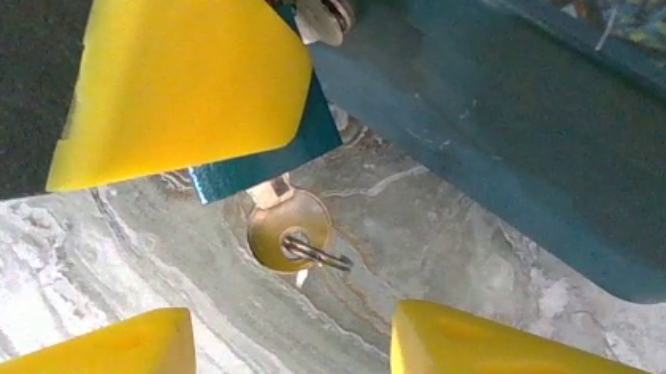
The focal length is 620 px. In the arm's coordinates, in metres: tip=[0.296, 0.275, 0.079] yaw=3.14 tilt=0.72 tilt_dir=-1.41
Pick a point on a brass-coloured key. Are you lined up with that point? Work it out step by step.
Brass-coloured key: pixel (287, 230)
Where the gripper would land if it went straight down: (329, 308)
Offset right in the image ≈ -0.009 m
Offset up in the image ≈ 0.020 m
Image right, in the arm's axes = (cos(yaw), sin(yaw)) = (cos(3.14), sin(3.14)) = (-1.000, 0.002)
Image up, in the arm's axes = (-sin(yaw), cos(yaw)) = (-0.002, -1.000)
Move = offset right · image right + offset up · image up = -0.009 · (-1.000, 0.002) + 0.020 · (-0.002, -1.000) = (0.009, -0.020) m
Goal = tip + move = (0.296, 0.275) + (0.009, -0.020) = (0.305, 0.255) m
Length of the move = √(0.009² + (-0.020)²) = 0.022 m
Lined up (within 0.02 m)? 0.022 ≥ 0.02, so no
